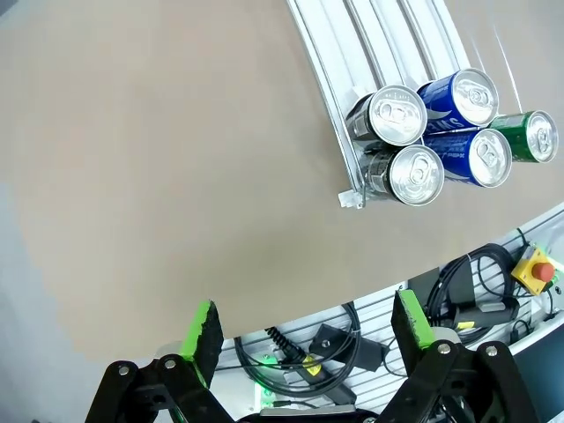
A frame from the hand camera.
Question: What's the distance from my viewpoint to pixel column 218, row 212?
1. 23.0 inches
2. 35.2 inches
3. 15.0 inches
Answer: 3

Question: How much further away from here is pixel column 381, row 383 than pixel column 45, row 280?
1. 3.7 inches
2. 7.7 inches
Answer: 2

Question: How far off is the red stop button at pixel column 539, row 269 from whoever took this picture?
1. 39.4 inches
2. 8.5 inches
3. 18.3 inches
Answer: 3

